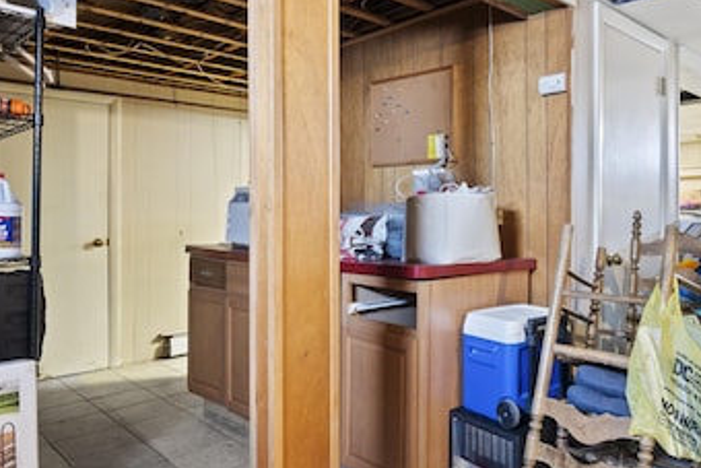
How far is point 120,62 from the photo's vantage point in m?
4.88

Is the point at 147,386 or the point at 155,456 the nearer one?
the point at 155,456

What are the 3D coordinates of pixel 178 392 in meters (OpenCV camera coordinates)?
(-1.15, 1.11, 4.49)

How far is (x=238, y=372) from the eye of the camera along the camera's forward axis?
11.5ft

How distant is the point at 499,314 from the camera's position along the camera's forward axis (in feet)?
7.52

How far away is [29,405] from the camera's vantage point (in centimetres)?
249

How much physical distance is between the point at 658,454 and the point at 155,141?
4753mm

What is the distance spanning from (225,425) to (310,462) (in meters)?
2.07

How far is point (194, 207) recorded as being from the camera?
5.73 metres

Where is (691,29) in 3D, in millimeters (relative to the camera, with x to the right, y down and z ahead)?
(2017, -1217, 3121)

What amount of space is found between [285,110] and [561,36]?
5.40 feet

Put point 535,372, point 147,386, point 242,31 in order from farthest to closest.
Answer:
point 147,386 > point 242,31 > point 535,372

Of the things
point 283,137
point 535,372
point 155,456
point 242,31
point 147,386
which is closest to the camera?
point 283,137

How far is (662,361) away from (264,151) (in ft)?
4.33

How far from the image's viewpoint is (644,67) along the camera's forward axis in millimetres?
3042

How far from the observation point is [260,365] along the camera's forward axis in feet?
5.69

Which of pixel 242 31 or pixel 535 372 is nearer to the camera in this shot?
pixel 535 372

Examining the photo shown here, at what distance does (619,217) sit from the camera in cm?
282

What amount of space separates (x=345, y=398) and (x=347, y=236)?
2.38 ft

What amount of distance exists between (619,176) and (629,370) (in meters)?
1.45

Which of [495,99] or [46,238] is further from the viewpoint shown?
[46,238]

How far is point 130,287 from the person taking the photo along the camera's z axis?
5.42 metres

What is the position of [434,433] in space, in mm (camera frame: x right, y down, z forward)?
(341, 788, 2313)
